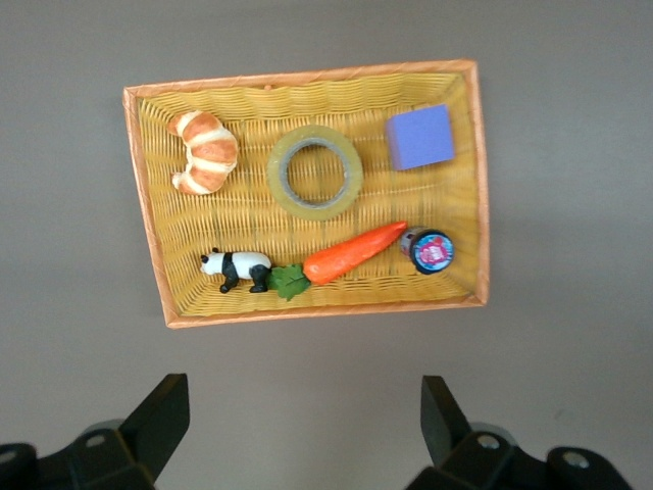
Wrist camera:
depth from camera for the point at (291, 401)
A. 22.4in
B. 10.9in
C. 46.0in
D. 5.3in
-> A. 22.4in
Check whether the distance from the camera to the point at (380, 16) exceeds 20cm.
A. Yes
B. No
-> A. Yes
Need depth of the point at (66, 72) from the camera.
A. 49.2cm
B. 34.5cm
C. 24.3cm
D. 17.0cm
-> A. 49.2cm
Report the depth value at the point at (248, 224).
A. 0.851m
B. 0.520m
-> B. 0.520m
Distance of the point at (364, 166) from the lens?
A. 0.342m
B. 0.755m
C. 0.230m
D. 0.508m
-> D. 0.508m
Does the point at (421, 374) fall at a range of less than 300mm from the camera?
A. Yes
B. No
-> B. No
